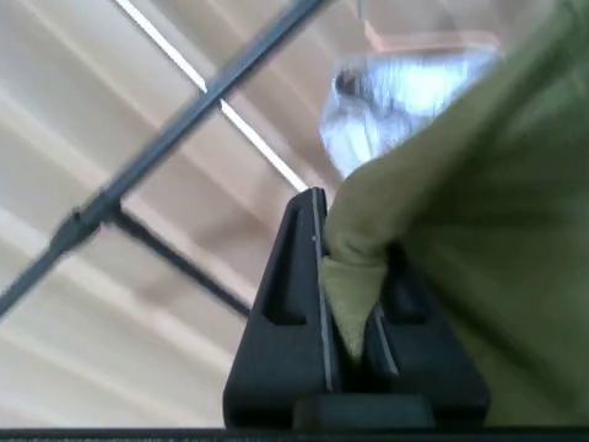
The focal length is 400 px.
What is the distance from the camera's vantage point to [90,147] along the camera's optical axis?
647 mm

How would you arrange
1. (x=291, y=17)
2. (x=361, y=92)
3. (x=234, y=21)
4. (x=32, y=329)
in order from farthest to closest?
(x=32, y=329), (x=234, y=21), (x=361, y=92), (x=291, y=17)

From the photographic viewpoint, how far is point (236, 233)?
80.1cm

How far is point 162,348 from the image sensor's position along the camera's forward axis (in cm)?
92.2

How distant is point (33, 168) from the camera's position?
0.66 metres

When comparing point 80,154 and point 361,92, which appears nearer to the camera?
point 361,92

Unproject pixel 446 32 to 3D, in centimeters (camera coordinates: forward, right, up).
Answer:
(67.0, 25.7, 32.0)

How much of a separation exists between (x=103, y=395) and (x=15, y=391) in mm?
186

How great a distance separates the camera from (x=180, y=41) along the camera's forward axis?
59.4 centimetres

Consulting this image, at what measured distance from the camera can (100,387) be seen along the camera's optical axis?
94.5 cm

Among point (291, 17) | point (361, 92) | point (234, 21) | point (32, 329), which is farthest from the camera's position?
point (32, 329)

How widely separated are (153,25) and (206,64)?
89 millimetres

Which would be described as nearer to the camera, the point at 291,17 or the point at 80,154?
the point at 291,17

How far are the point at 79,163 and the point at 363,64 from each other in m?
0.49

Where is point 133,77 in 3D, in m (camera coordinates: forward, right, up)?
(0.616, -0.249, 0.220)

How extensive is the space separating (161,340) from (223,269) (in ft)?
0.87

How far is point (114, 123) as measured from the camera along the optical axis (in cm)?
64.8

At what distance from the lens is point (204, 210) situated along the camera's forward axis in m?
0.76

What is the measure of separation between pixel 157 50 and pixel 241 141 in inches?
7.35

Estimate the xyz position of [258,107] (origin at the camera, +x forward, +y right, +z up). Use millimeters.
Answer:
(653, -60, 185)

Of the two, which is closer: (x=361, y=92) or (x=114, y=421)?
(x=361, y=92)

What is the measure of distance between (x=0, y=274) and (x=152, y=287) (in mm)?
276

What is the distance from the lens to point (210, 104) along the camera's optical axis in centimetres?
39.7
